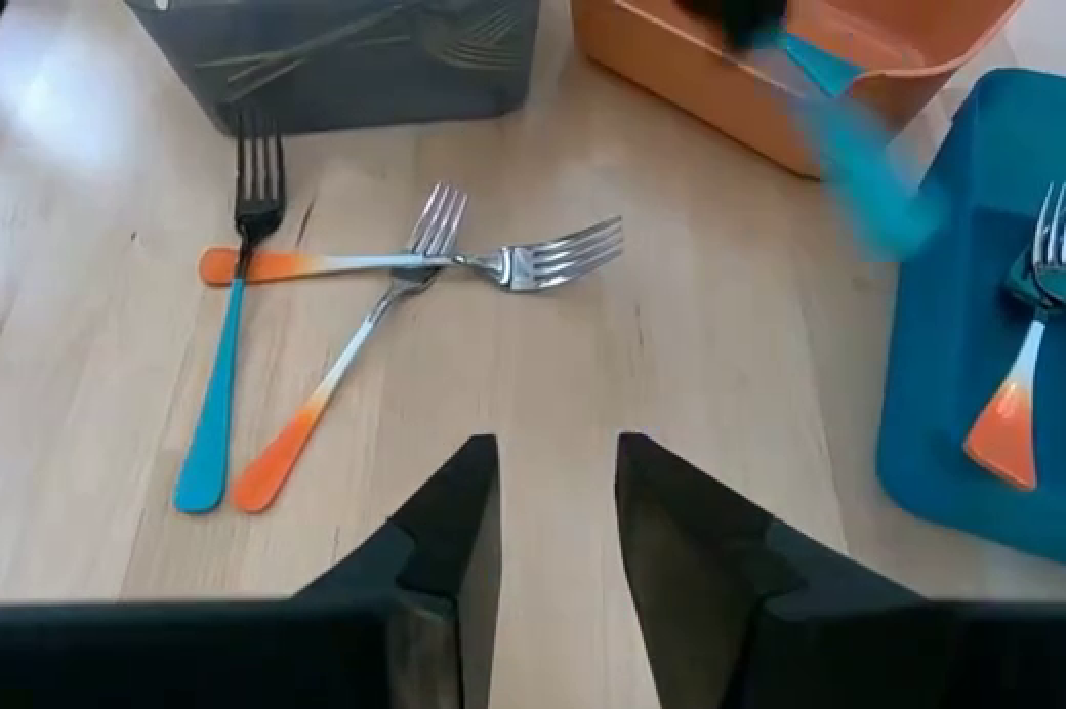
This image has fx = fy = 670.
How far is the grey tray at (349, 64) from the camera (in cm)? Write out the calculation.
Actual span: about 17.6 cm
Edge pixels: (173, 67), (529, 67)
Span in pixels = 529 - 173 = 356 px
Depth = focal length * actual span / span in pixels = 670 * 17.6 / 356 = 33.1 cm
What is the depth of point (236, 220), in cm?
33.5
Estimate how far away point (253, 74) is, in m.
0.329
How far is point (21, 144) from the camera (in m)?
0.372
